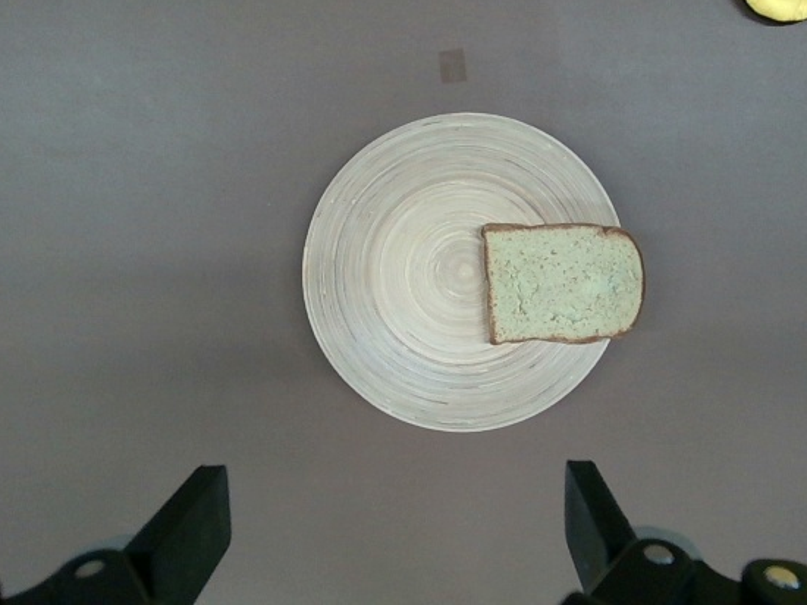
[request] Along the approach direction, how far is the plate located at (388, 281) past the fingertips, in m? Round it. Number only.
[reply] 0.39
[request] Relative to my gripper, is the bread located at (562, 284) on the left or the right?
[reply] right
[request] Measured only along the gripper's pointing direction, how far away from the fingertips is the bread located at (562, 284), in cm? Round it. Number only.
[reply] 36
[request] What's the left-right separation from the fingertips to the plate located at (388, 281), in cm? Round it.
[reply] left by 4
